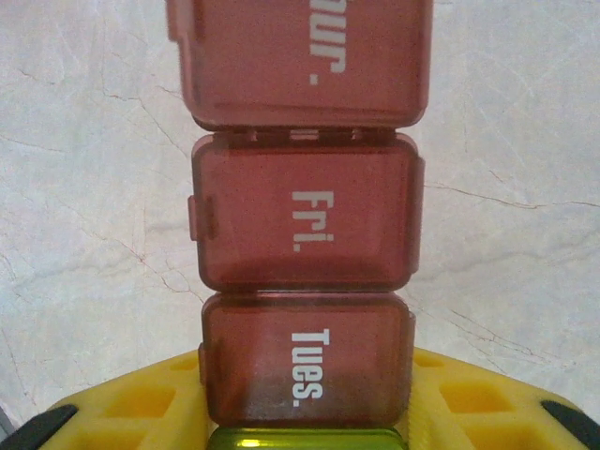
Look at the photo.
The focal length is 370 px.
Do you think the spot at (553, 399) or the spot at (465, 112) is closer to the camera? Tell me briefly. the spot at (553, 399)
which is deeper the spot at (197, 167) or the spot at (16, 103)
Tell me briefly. The spot at (16, 103).
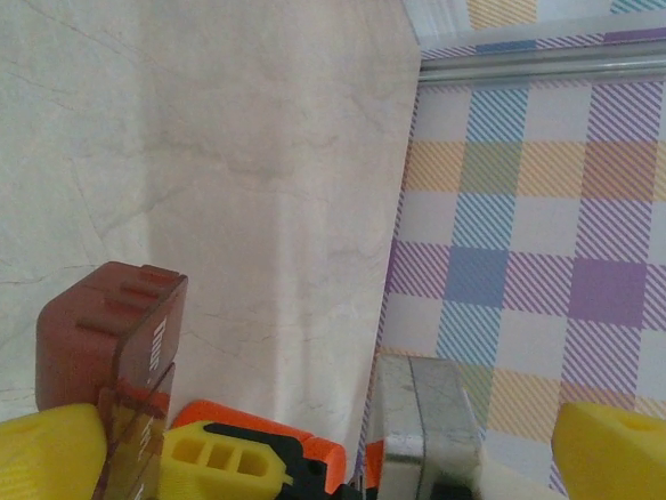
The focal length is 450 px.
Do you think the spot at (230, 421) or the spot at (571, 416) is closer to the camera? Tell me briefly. the spot at (571, 416)
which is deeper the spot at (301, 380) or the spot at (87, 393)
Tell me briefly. The spot at (301, 380).
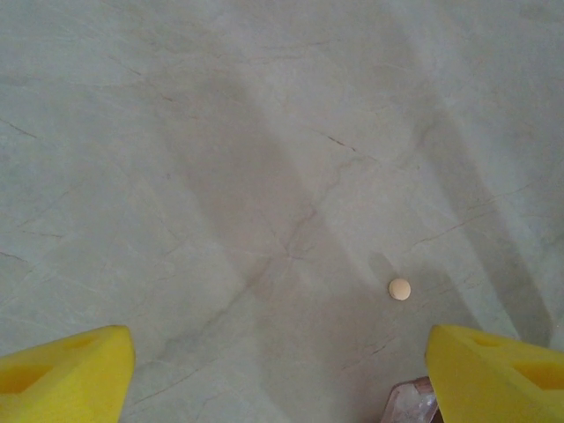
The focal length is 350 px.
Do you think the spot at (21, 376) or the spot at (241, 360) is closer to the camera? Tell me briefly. the spot at (21, 376)
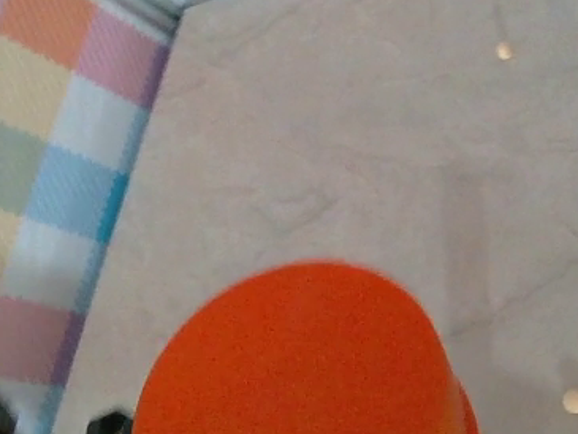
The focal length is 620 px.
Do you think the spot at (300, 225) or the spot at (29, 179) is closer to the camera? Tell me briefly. the spot at (300, 225)
